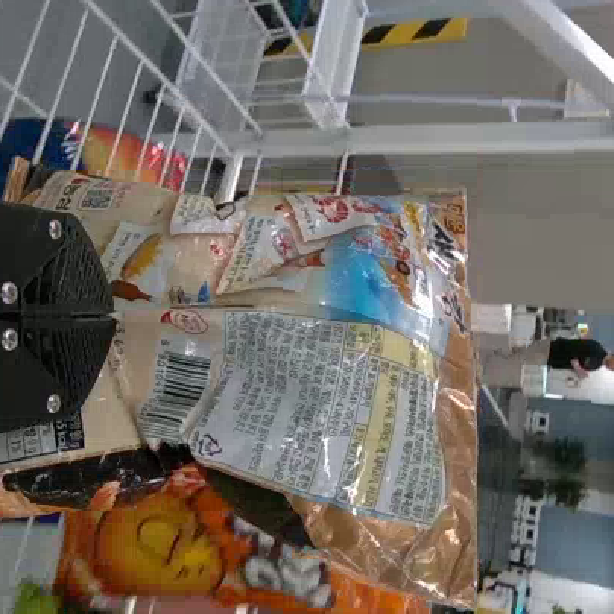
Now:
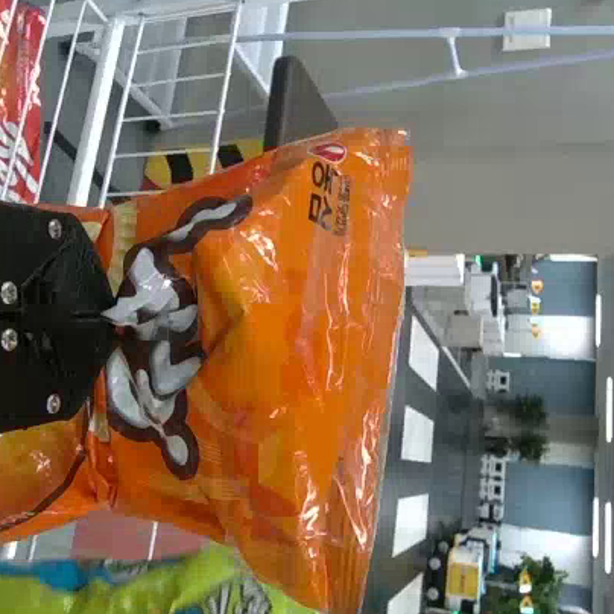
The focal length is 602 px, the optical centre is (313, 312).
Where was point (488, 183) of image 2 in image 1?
[541, 242]
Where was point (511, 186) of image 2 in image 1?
[563, 246]
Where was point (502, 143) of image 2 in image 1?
[557, 207]
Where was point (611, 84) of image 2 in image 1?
out of view
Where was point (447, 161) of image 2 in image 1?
[501, 220]
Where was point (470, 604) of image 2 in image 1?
out of view
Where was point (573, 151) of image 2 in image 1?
out of view
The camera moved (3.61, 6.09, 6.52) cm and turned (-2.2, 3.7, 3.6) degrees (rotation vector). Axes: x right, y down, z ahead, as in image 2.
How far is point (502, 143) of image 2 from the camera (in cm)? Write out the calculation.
In image 1: (557, 207)
Lens distortion: small
With the camera's turn undone = (557, 207) rotated by (2.2, -3.7, -3.6) degrees = (507, 172)
Shift in y = 172 − 143 = 29 px
Pixels from centre = 172 − 312 = -140 px
Depth = (focal length × move down − pixels from centre × move ahead) ÷ shift = (602 × 6.09 − (-140) × 6.52) ÷ 29 = (3666.18 − (-912.8)) ÷ 29 = 4578.98 ÷ 29 = 157.9 cm
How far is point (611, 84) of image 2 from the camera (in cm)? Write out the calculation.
In image 1: out of view, so can't triangulate
Estimated depth ≈ 148.7 cm
